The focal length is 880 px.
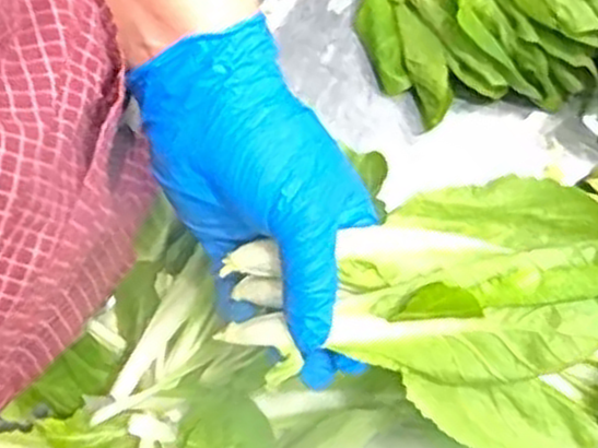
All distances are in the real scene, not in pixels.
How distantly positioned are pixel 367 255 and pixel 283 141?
65mm

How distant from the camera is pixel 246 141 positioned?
1.159 ft

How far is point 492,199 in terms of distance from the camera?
38.3 cm

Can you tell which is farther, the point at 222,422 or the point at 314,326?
the point at 222,422

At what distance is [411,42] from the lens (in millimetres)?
566

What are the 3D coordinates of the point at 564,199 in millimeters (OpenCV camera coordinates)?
(114, -10, 379)

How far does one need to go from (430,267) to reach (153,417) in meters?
0.20

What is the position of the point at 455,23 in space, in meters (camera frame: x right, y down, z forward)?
(0.097, -0.124, 0.548)

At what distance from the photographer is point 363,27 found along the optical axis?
58.2 cm

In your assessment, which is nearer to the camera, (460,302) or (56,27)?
(56,27)

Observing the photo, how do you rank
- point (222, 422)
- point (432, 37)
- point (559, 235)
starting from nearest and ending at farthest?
point (559, 235)
point (222, 422)
point (432, 37)

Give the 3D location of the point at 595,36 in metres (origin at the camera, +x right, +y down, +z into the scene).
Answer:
(0.178, -0.112, 0.532)

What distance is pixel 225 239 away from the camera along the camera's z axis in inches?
15.84

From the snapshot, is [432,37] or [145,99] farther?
[432,37]

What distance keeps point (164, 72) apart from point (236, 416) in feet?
0.68

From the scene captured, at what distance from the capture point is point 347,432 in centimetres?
47.4

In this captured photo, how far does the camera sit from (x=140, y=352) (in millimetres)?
479

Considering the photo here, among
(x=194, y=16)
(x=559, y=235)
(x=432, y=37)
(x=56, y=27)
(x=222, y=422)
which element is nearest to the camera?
(x=56, y=27)

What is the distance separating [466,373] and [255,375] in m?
0.17

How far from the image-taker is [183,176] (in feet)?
1.22

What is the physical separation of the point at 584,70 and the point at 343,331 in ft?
0.90

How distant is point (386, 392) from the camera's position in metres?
0.48

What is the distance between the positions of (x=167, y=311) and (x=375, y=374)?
0.12 metres
